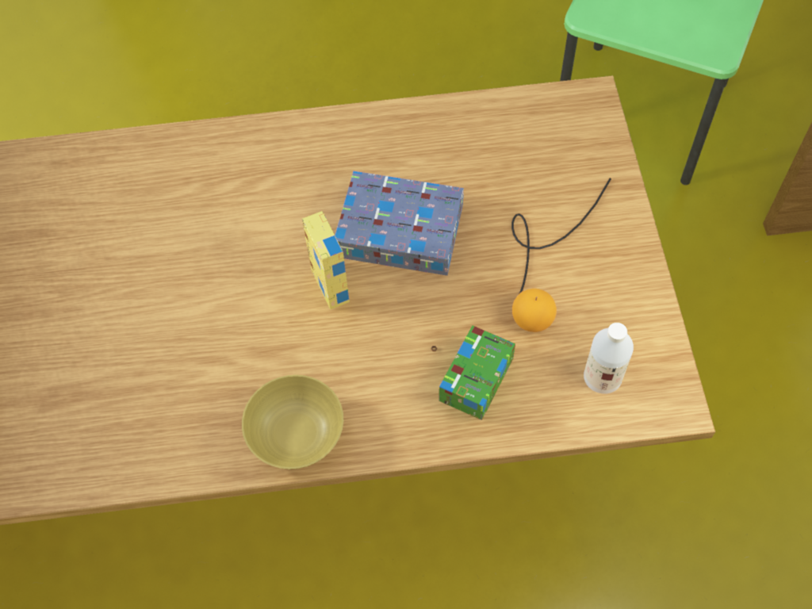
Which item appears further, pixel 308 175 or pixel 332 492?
pixel 332 492

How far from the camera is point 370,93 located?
314.5 centimetres

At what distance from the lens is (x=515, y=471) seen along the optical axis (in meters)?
2.555

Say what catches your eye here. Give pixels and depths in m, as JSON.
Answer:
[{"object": "box", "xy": [400, 222], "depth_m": 1.993}]

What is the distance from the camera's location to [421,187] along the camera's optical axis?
6.664ft

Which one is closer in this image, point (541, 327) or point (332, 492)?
point (541, 327)

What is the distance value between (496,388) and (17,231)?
3.207ft

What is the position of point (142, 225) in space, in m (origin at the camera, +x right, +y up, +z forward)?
(-0.511, 0.153, 2.070)

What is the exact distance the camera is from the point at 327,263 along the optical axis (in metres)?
1.836

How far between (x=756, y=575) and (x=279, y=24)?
2.081m

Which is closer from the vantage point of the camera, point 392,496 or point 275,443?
point 275,443

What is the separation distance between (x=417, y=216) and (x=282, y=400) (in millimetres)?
431

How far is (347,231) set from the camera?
198.4 centimetres

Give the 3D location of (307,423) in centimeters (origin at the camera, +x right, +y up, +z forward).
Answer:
(-17.1, -20.7, 185.2)

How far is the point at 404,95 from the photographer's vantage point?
3140mm

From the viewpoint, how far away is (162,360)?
1.923 m

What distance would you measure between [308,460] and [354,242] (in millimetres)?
420

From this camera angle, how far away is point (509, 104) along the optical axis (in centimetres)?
220.3
